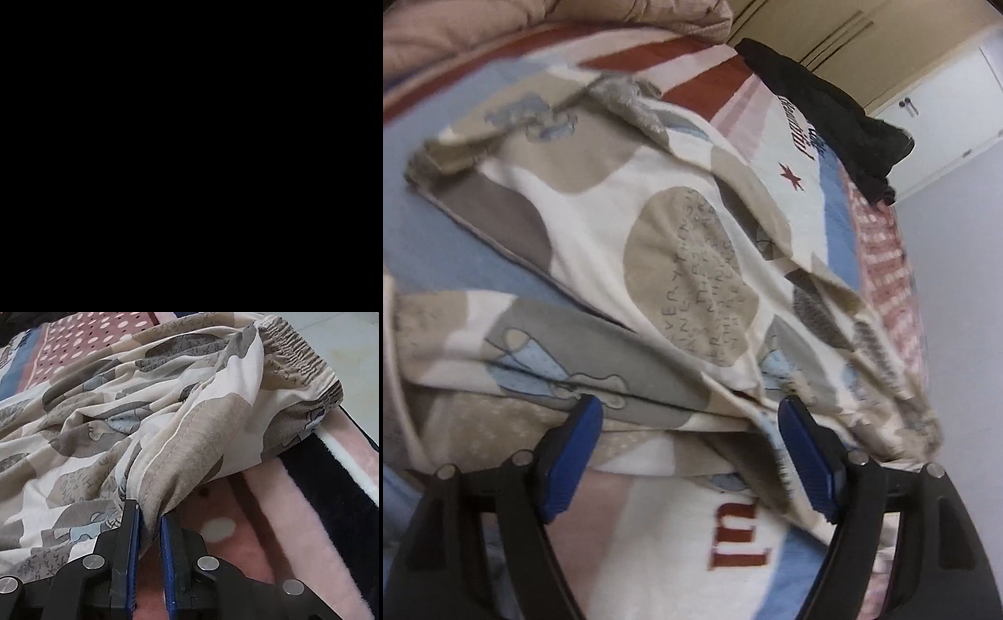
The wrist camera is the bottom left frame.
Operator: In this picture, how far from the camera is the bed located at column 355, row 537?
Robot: 12.5 cm
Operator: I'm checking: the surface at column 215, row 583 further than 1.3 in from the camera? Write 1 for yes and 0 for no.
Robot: 1
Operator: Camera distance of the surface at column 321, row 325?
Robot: 109.7 cm
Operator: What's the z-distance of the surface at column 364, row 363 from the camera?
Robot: 87.4 cm
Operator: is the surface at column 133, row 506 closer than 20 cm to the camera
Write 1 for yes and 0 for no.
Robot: 1
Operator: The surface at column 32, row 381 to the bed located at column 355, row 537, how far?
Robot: 49.3 cm
